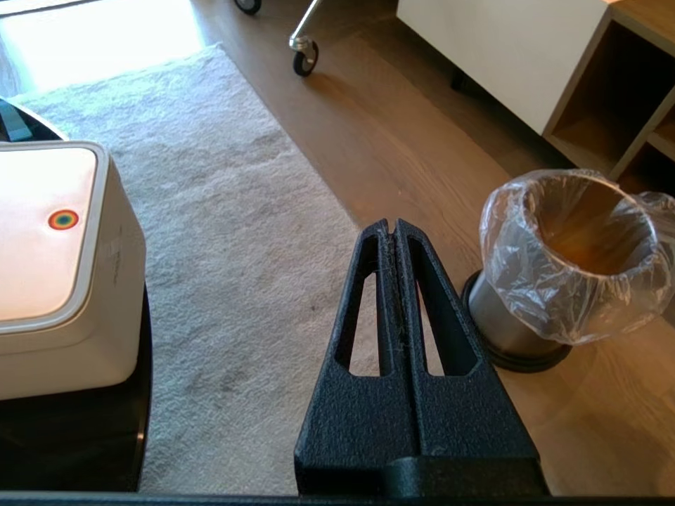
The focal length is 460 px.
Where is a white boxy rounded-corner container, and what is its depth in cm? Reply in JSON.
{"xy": [24, 241], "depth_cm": 26.8}
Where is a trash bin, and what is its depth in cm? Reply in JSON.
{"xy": [590, 244], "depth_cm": 75.6}
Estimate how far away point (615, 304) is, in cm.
60.3
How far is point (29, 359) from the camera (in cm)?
27.2
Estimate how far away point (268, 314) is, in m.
0.89
